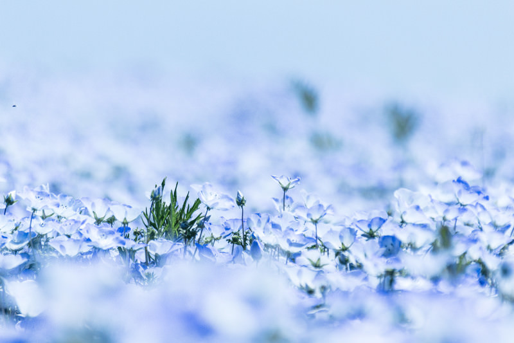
How long is the nemophila flower near column 212, row 197 physically?
(A) 3.1 cm
(B) 5.0 cm
Answer:
A
What's the actual width across the clump of green foliage near column 171, row 217?
(A) 1.2 cm
(B) 3.8 cm
(C) 2.1 cm
Answer:
B
Camera distance of the nemophila flower near column 212, row 197?
(A) 69.3 cm
(B) 34.3 cm
(C) 48.8 cm
(D) 24.1 cm
Answer:
C
How far away does the clump of green foliage near column 171, row 217 sit from the point where this was shot?
(A) 72.4 cm
(B) 49.1 cm
(C) 33.3 cm
Answer:
B
